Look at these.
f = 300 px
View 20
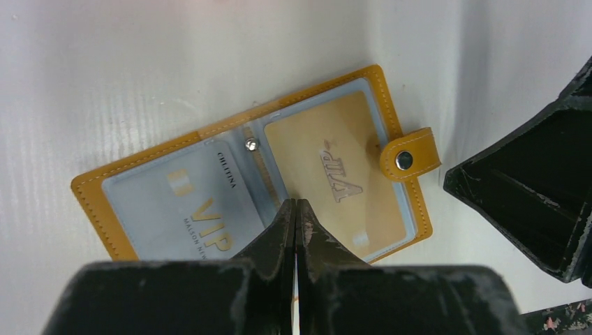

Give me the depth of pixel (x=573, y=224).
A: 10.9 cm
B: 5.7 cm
A
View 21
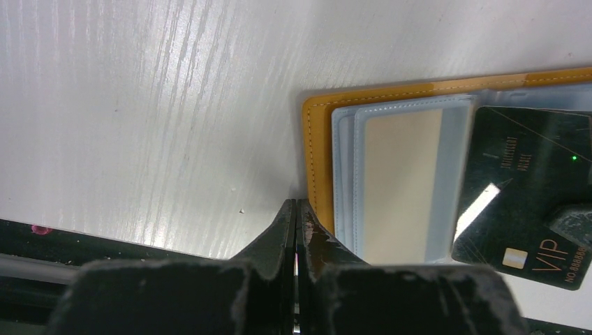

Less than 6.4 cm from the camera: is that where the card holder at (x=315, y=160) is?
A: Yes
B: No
B
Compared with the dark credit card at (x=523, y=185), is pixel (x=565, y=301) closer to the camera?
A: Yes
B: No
B
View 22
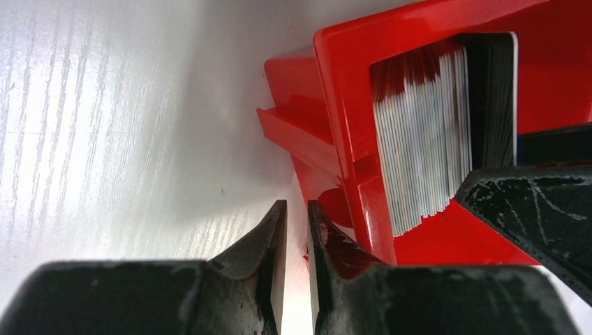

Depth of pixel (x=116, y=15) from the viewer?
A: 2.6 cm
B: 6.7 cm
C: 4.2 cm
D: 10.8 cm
D
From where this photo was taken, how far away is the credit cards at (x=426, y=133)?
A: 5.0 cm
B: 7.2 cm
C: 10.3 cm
C
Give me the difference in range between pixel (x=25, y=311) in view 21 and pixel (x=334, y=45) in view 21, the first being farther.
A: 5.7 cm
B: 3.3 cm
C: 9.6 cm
B
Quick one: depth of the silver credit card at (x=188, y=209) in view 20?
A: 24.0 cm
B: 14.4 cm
B
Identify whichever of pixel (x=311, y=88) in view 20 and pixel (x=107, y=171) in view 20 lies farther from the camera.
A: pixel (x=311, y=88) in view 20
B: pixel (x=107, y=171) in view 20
A
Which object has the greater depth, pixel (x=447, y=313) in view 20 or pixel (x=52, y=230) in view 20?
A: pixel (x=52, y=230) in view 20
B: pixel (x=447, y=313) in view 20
A
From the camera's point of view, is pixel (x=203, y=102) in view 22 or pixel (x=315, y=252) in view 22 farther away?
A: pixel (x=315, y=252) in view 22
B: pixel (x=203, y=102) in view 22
B
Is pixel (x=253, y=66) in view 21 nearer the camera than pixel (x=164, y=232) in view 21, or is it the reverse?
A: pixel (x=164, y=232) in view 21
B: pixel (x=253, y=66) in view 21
B
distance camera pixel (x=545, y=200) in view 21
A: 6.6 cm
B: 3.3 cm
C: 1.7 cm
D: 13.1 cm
D
